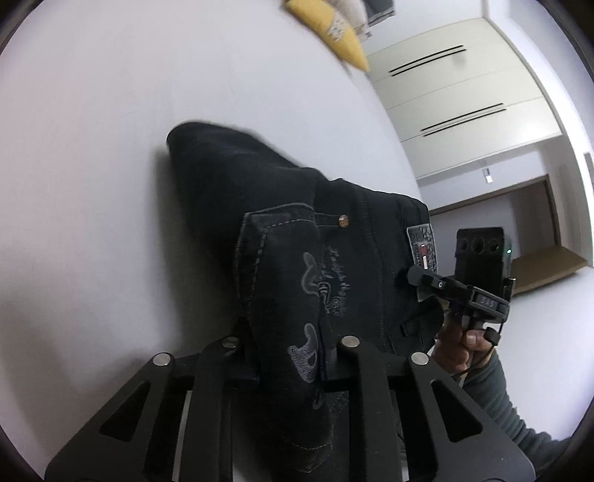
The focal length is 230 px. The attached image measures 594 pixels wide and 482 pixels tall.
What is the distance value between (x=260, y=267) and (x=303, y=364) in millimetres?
38

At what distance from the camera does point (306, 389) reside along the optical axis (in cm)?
6.9

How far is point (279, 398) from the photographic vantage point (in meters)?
0.068

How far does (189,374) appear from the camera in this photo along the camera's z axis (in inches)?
2.45

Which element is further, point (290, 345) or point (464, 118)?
point (464, 118)

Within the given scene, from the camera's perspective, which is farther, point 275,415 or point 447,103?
point 447,103

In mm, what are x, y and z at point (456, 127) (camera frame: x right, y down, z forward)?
(1495, -1061, 1513)

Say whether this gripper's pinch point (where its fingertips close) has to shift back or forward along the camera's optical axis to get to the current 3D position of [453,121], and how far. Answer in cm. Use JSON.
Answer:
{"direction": "forward", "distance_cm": 137.9}

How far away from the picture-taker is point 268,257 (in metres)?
0.080

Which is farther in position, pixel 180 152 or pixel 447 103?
pixel 447 103

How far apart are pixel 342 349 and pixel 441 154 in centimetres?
226.9

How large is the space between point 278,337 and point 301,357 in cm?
1.0

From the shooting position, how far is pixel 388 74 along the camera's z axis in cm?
176.3

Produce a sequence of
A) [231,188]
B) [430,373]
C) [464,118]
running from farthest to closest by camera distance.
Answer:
[464,118] > [231,188] > [430,373]

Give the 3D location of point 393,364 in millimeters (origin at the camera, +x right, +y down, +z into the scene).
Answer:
(36, 44, 69)

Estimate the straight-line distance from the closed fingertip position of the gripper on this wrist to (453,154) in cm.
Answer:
225.9

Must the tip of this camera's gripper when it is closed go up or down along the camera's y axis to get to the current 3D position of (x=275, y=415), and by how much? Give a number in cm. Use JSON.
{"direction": "down", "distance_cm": 3.0}

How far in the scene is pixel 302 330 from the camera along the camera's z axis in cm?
7.5

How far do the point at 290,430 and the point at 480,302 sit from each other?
0.592 ft

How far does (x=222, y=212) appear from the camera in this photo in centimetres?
9.1

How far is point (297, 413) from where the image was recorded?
68mm

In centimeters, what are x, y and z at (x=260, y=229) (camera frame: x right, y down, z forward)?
(-1.2, -0.5, 8.1)

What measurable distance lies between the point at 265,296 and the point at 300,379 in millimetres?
32

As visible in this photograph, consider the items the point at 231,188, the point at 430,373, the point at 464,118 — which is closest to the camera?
the point at 430,373

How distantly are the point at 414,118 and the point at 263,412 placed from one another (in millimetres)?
2369

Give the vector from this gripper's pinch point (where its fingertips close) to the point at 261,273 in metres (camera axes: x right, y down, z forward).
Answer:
(-0.011, -0.024, -0.051)

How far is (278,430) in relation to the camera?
0.224 feet
